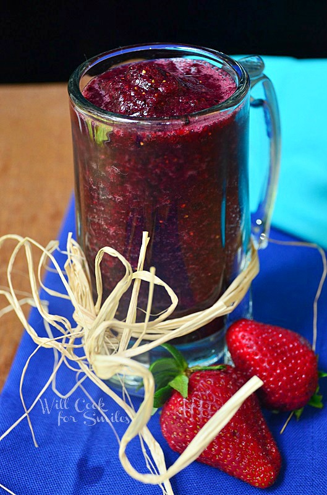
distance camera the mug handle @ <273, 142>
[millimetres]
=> 440 mm
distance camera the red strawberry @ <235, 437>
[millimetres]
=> 373 mm
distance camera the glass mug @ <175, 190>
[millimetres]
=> 371 mm
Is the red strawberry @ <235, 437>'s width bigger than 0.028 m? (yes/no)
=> yes
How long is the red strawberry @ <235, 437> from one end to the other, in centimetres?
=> 6.6 cm
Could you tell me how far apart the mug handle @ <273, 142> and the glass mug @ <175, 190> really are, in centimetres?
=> 8.7 cm
